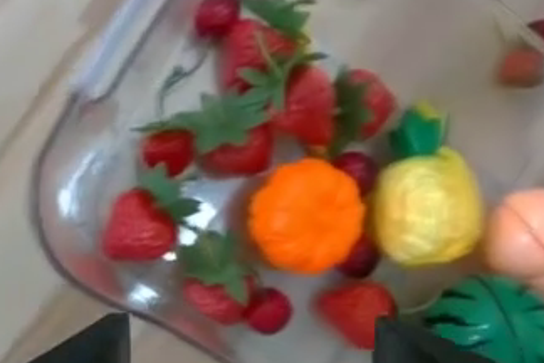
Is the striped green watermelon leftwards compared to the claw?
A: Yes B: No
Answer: B
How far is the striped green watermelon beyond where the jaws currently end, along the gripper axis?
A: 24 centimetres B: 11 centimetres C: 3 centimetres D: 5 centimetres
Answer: B
